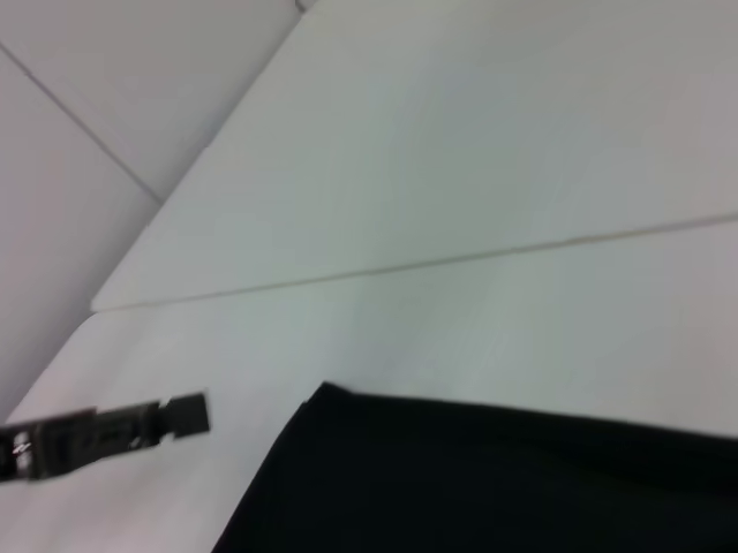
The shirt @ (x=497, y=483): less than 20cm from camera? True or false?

false

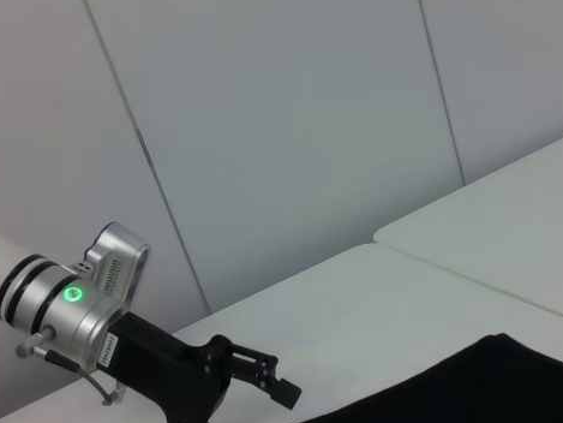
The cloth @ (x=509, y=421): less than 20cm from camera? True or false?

false

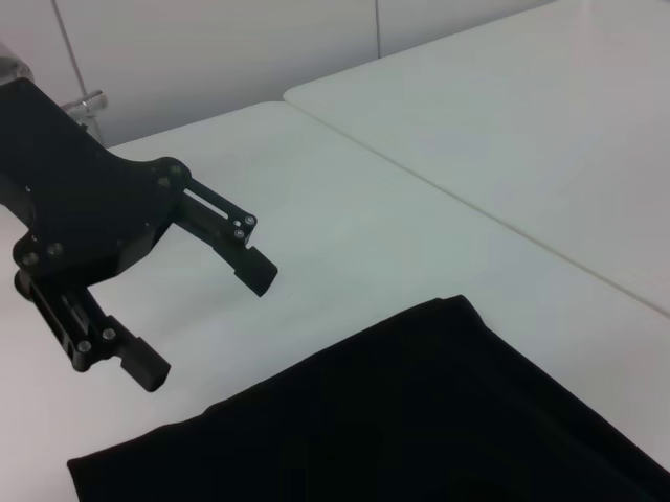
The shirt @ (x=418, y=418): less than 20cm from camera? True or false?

false

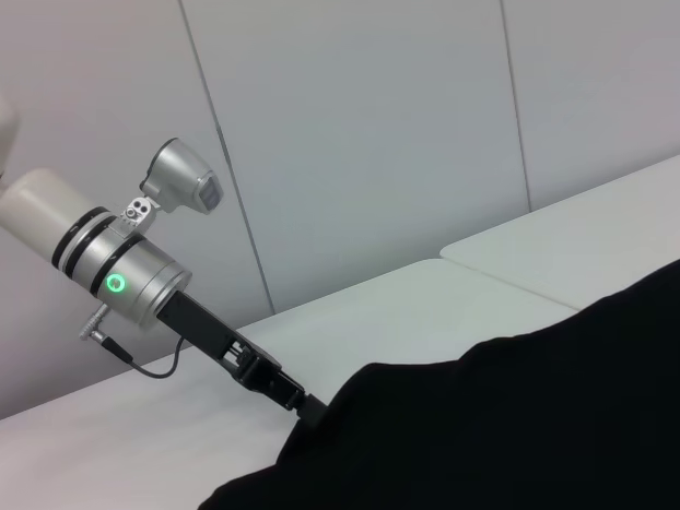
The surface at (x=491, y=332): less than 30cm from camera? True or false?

false

